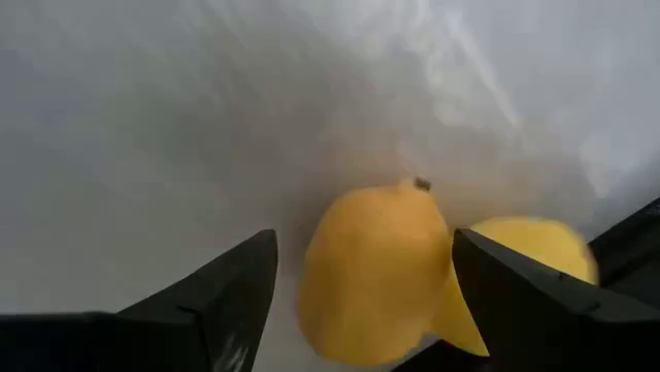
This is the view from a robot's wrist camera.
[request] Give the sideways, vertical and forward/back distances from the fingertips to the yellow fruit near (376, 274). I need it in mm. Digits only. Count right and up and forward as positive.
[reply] 4, -9, -3
